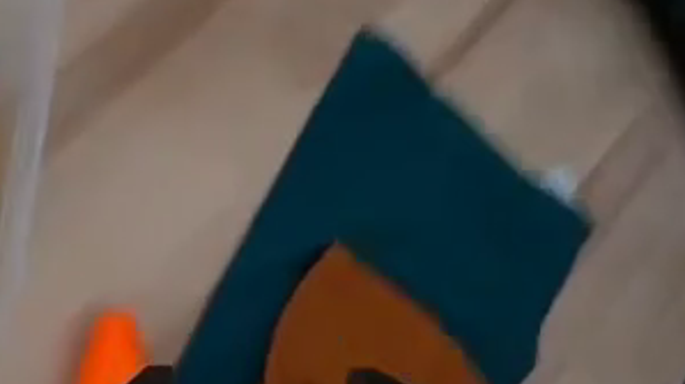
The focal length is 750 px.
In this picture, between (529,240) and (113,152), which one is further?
(529,240)

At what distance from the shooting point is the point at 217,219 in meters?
0.404

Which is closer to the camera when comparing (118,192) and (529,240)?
(118,192)

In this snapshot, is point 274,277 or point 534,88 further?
point 534,88

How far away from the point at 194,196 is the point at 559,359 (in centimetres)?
30.3

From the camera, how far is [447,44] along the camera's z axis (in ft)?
1.662

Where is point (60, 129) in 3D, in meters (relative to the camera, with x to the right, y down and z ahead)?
(-0.140, -0.032, 0.357)

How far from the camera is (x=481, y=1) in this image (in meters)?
0.526

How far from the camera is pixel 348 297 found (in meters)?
0.438

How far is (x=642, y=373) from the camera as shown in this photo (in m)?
0.606

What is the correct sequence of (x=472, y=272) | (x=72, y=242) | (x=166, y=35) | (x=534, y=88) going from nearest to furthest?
(x=72, y=242) → (x=166, y=35) → (x=472, y=272) → (x=534, y=88)

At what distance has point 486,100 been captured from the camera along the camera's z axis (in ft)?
1.719

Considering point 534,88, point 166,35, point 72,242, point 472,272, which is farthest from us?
point 534,88

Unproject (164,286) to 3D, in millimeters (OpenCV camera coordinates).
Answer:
(-94, 50, 383)

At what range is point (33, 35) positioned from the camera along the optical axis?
352 mm

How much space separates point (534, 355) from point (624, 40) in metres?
0.242

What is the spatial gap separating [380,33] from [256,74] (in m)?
0.091

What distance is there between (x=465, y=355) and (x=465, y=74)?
181mm

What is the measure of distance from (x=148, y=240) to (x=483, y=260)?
0.234 meters

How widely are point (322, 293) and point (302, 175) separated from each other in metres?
0.068

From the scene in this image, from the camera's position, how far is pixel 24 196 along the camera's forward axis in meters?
0.282

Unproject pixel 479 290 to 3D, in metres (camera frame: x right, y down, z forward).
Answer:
(0.087, 0.066, 0.509)

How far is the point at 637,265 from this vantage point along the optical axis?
1.988ft
